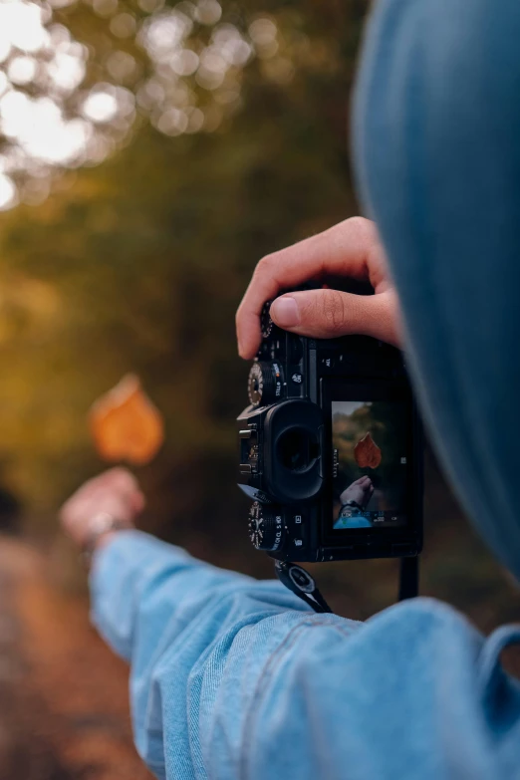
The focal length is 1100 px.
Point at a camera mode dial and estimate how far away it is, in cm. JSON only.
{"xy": [266, 527], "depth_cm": 50.7}
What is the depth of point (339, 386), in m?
0.505
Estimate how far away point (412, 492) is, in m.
0.512
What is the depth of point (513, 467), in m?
0.334
